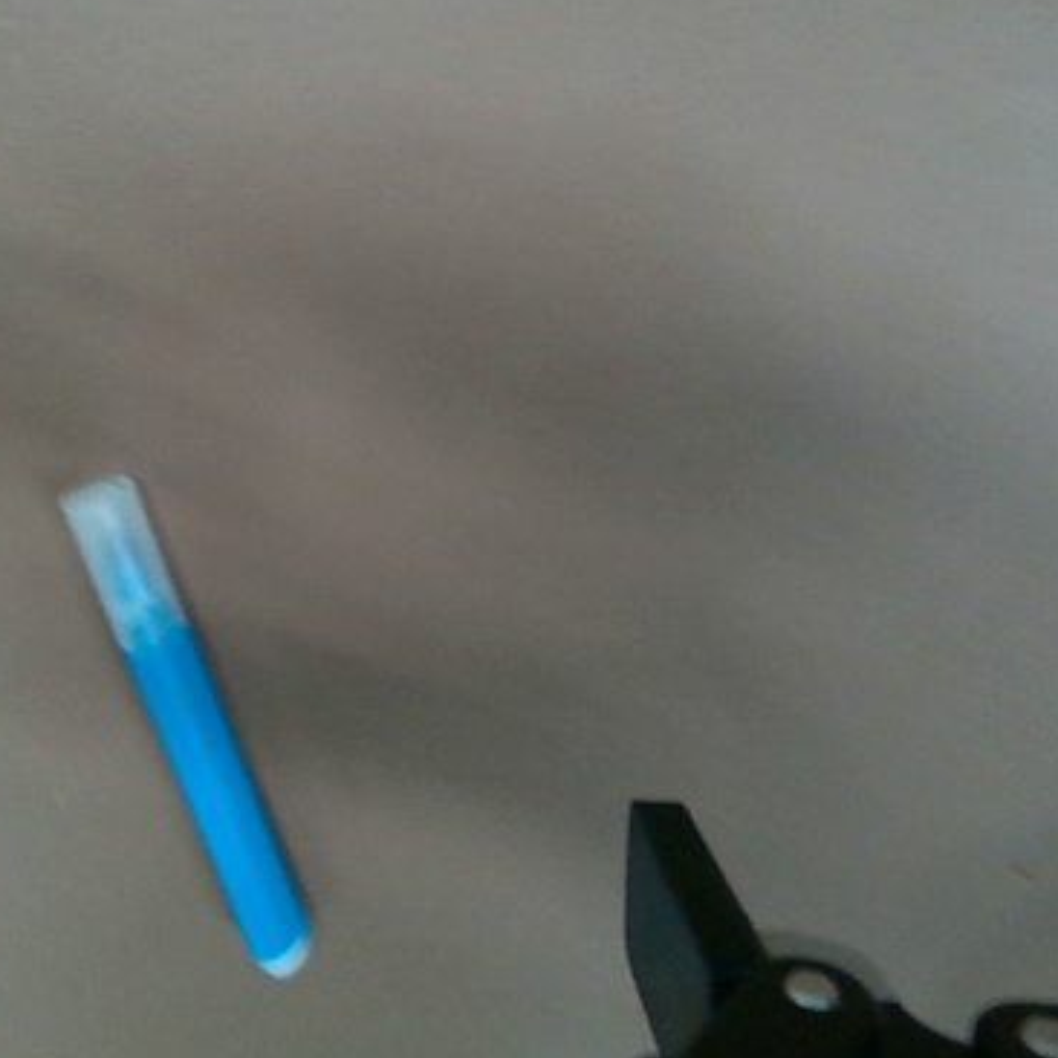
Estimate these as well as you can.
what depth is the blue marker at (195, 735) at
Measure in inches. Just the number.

9.8

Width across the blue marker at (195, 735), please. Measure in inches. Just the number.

0.6

